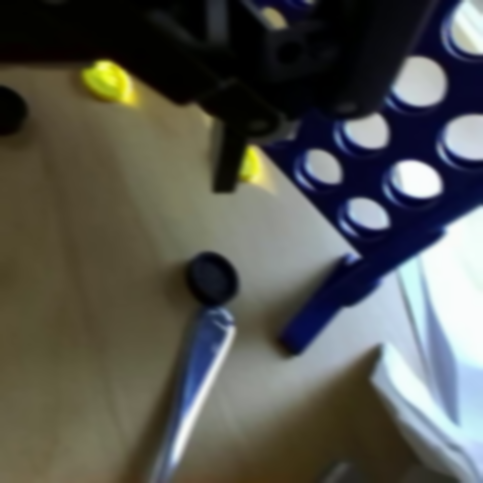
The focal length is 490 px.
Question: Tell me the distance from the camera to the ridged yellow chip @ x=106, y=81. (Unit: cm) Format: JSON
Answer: {"estimate_cm": 32.1}

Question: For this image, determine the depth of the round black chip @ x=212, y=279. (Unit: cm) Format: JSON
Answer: {"estimate_cm": 27.3}

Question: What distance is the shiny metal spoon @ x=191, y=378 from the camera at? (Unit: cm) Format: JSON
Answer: {"estimate_cm": 23.8}

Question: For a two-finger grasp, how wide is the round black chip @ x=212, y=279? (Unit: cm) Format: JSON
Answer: {"estimate_cm": 3.1}

